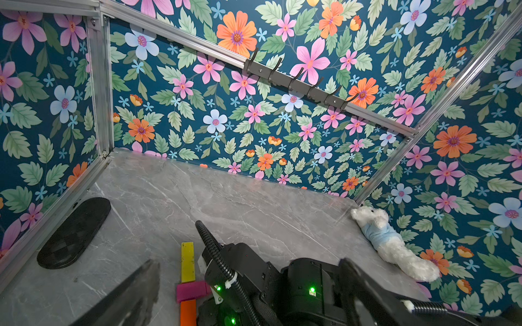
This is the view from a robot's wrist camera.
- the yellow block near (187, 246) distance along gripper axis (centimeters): 25.7
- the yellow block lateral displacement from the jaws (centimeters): left 16.0
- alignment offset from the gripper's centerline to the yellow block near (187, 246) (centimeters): left 16.0, down 28.8
